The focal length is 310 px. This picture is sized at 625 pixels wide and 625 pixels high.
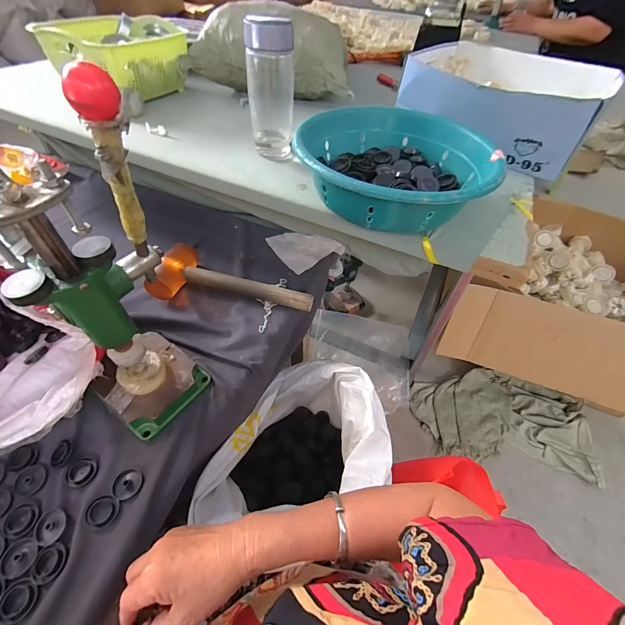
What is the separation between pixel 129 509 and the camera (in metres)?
0.364

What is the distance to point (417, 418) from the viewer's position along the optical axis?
3.156 feet

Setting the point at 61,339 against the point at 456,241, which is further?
the point at 61,339

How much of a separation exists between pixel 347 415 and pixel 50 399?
0.444m

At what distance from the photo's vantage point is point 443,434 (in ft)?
3.042

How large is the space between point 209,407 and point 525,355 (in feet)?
2.805

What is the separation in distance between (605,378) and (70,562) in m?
1.292

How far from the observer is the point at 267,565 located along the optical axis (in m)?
0.281

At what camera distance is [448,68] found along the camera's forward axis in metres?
0.717

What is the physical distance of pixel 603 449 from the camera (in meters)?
0.946

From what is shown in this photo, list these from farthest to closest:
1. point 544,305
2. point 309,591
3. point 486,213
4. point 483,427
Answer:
point 483,427 → point 544,305 → point 486,213 → point 309,591

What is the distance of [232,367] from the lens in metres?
0.490

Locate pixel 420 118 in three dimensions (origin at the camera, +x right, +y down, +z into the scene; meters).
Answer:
(0.151, -0.272, 0.441)

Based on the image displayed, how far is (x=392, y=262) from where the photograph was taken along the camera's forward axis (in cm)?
63.6

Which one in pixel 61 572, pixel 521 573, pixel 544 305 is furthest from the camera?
pixel 544 305

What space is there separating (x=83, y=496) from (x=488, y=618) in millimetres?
418

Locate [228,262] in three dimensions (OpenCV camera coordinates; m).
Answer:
(-0.168, -0.099, 0.631)

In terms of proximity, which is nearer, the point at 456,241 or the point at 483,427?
the point at 456,241

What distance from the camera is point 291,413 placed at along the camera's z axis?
71.7 cm

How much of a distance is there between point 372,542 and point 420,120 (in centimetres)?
52.0

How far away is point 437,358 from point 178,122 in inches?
38.60

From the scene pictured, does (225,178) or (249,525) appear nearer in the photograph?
(249,525)

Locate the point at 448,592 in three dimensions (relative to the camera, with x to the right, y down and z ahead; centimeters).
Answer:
(8.6, 17.7, 19.9)
